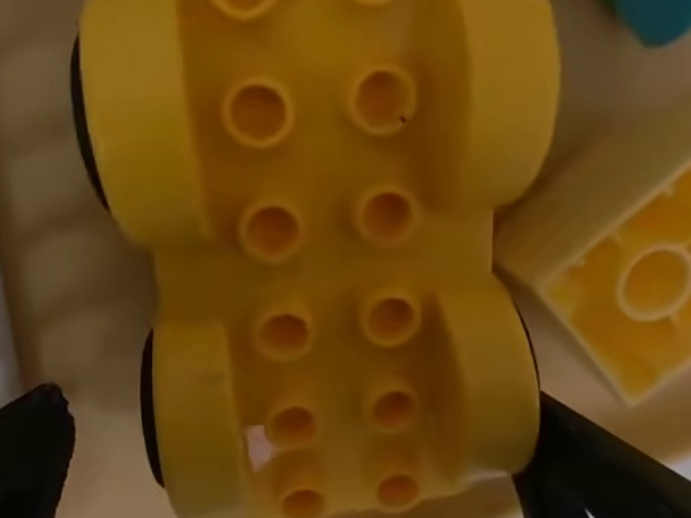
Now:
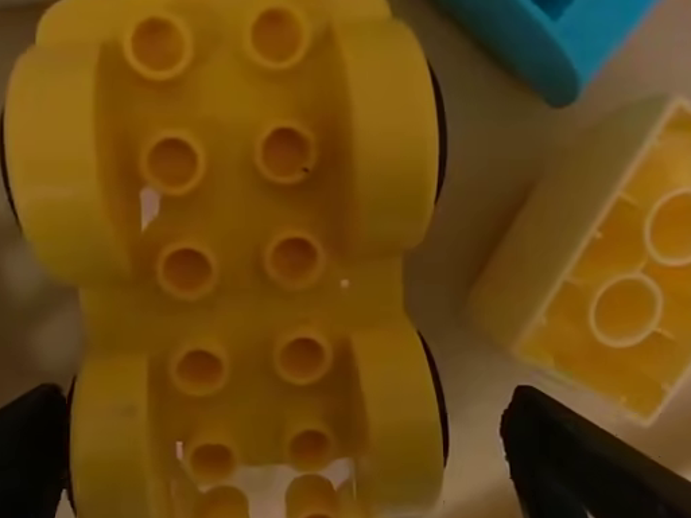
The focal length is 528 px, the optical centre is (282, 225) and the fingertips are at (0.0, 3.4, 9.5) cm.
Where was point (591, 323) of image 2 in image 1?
[619, 287]
